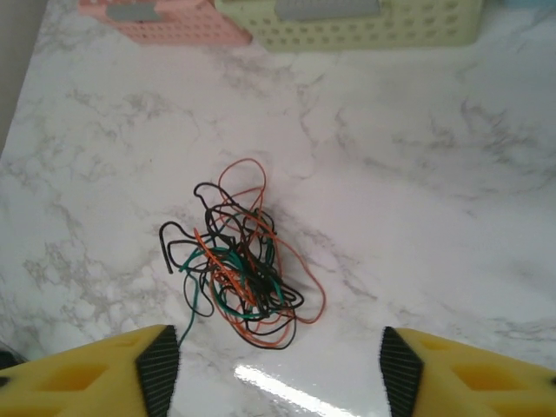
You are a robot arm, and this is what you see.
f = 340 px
To centre the pale green basket @ (406, 23), which direction would be productive to pan, right or left?

right

One statement says the pale green basket @ (406, 23) is right of the image centre; another says it is left. Which should be accepted, the second or the first?

the first

